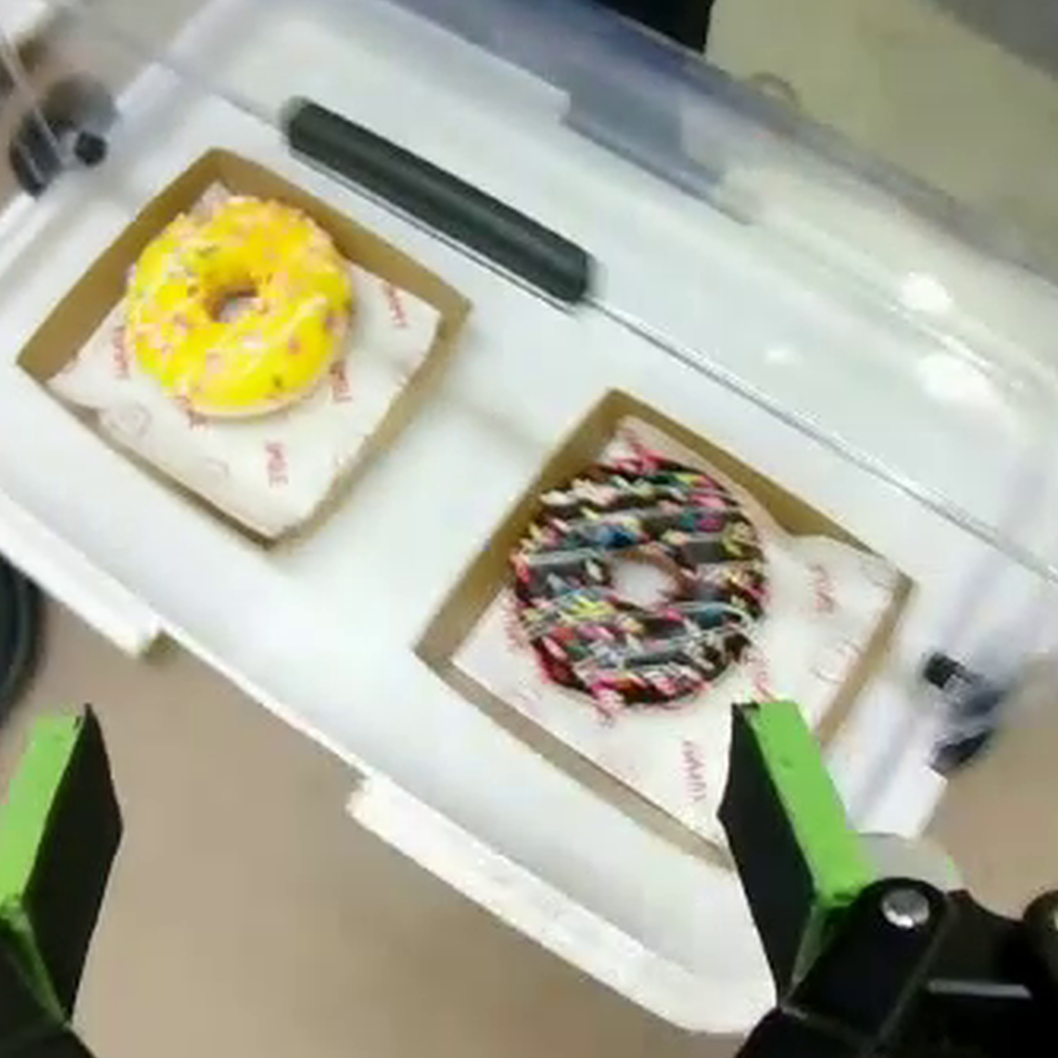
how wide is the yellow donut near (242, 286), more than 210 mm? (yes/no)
no
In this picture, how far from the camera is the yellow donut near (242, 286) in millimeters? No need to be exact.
I'd estimate 458 mm.
